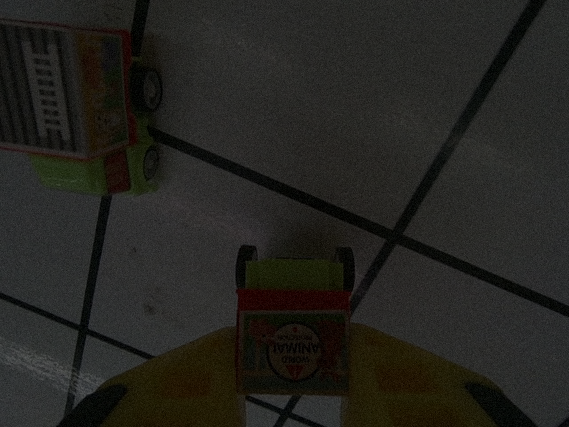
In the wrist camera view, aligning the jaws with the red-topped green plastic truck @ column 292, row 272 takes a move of zero centimetres left and two centimetres up.
